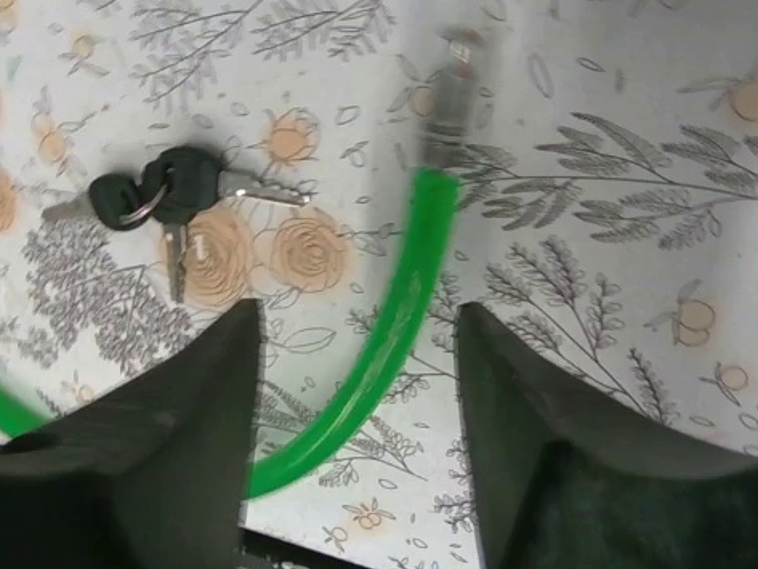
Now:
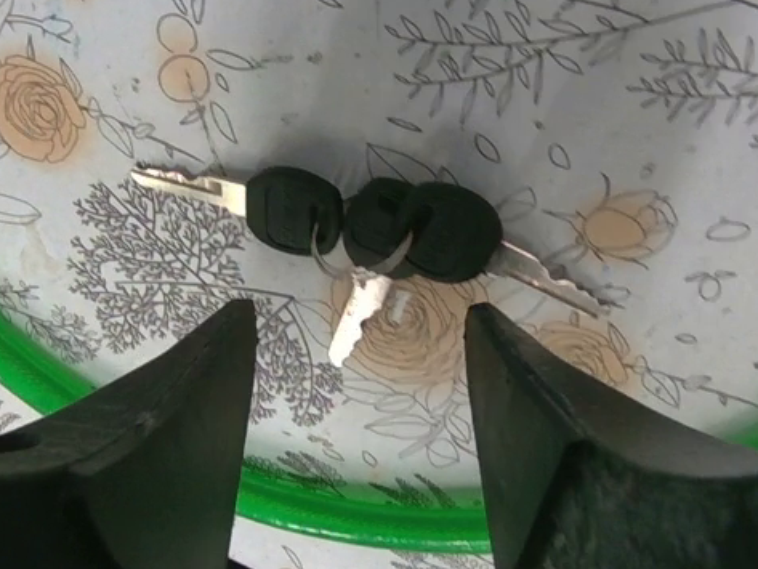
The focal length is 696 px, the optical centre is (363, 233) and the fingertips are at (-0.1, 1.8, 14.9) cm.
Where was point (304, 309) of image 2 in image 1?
[152, 272]
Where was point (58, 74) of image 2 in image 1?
out of view
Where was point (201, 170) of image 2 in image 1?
[73, 199]
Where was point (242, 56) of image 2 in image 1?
[74, 122]
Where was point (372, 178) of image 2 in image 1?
[148, 163]
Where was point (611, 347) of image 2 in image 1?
[324, 225]
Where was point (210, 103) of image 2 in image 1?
[68, 156]
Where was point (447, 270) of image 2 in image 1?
[197, 201]
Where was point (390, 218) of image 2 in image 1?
[156, 181]
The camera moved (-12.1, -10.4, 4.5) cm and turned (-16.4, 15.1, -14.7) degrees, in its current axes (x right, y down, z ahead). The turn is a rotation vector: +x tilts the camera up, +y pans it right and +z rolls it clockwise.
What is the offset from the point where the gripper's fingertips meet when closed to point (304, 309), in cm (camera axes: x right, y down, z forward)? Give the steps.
Same point in image 1: (152, 272)
Lens distortion: small
Without the rotation = (152, 272) rotated by (16.4, -15.1, 14.7) degrees = (-60, -29)
Shift in x = -60 - 304 = -364 px
Pixels from centre = -60 - 363 = -423 px
Depth = (focal length * move right - pixels from centre * move ahead) / shift = (696 * (-12.1) - (-423) * 4.5) / (-364) = (-8421.6 - (-1903.5)) / (-364) = -6518.1 / (-364) = 17.9 cm
Right of the camera = (x - centre x) * depth / focal length = (304 - 363) * 17.9 / 696 = -1.5 cm
Down from the camera = (y - centre y) * depth / focal length = (309 - 233) * 17.9 / 696 = 2.0 cm
From the fingertips = (right, down, depth) - fingertips = (-1.5, 2.0, 17.9) - (-0.1, 1.8, 14.9) = (-1.4, 0.2, 3.0) cm
Is that point where the fingertips would close? no
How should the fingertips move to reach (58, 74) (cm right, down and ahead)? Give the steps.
Same point in image 1: out of view, so can't triangulate
Depth: about 16.7 cm
Right of the camera = (x - centre x) * depth / focal length = (58 - 363) * 16.7 / 696 = -7.3 cm
Down from the camera = (y - centre y) * depth / focal length = (74 - 233) * 16.7 / 696 = -3.8 cm
From the fingertips = (right, down, depth) - fingertips = (-7.3, -3.8, 16.7) - (-0.1, 1.8, 14.9) = (-7.2, -5.6, 1.8) cm
Is that point where the fingertips would close? no
